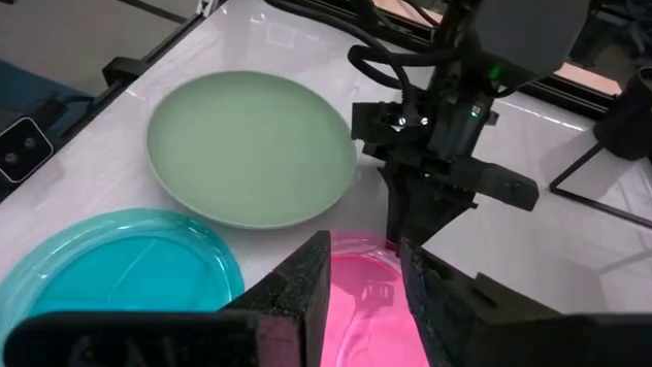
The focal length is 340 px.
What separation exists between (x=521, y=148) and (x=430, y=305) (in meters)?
0.44

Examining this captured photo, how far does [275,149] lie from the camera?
0.34 metres

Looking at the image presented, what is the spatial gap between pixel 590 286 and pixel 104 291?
0.44m

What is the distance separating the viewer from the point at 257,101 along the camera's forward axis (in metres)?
0.37

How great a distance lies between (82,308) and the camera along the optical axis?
8.91 inches

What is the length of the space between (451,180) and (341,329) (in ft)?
0.46

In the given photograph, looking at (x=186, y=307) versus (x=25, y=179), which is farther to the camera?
(x=25, y=179)

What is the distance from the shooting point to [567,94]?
1.741ft

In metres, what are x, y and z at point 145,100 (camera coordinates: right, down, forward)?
(-0.188, -0.087, 0.351)

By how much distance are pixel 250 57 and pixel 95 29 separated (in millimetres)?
1705

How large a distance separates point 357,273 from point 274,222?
0.275ft

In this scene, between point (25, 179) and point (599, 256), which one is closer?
point (25, 179)

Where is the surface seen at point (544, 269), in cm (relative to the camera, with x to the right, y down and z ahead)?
(22.2, 8.8, 33.6)

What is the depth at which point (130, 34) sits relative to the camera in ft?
5.53

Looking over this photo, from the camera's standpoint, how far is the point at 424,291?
0.08 meters

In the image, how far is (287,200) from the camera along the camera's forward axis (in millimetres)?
309

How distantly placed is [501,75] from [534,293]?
0.747 feet

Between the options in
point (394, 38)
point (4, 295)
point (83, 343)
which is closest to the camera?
point (83, 343)

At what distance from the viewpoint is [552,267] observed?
34.0 centimetres

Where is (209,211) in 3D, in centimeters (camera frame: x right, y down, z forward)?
(-9.6, 2.4, 28.0)

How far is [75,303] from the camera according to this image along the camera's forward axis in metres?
0.23

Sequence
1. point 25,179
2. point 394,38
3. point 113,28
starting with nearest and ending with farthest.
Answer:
point 25,179
point 394,38
point 113,28

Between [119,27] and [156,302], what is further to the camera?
[119,27]
